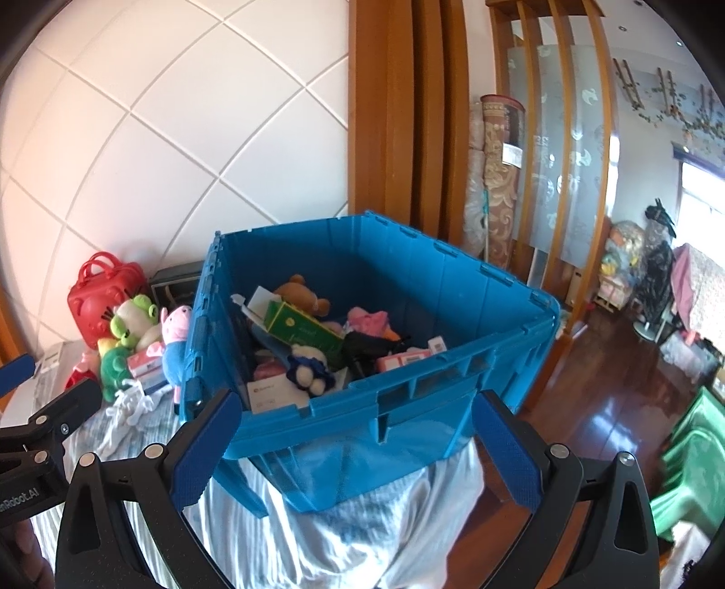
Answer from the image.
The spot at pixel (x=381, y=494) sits 357 millimetres from the camera.
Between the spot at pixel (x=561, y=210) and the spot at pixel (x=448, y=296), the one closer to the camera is the spot at pixel (x=448, y=296).
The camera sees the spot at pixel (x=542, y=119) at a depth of 901 millimetres.
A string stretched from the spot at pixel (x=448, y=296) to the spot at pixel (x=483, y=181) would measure 860 millimetres.
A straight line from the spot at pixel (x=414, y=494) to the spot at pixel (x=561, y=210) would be 1283 millimetres long.
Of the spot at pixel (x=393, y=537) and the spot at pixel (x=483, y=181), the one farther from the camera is the spot at pixel (x=483, y=181).
